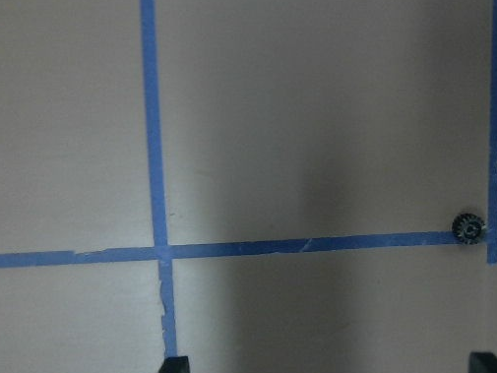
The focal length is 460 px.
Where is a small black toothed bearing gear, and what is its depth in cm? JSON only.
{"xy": [468, 225], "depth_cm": 33.1}
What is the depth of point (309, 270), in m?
0.337
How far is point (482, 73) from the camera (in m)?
0.326
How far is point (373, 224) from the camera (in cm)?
33.5
